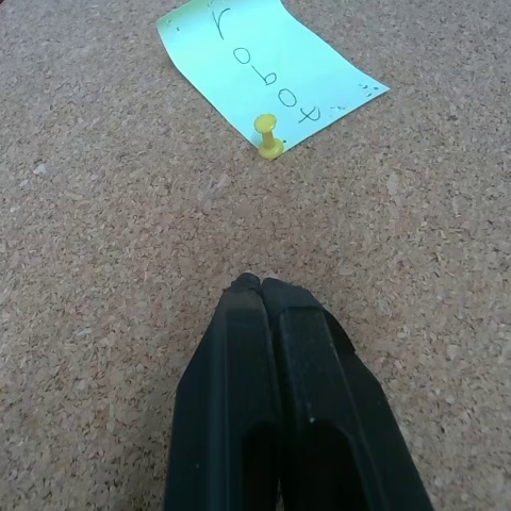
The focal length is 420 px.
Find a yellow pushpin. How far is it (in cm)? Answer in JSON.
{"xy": [270, 148], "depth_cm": 12.9}
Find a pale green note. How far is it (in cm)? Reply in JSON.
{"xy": [244, 52], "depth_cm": 16.0}
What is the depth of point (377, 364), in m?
0.095
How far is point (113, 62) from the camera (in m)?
0.165
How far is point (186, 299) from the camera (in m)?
0.108
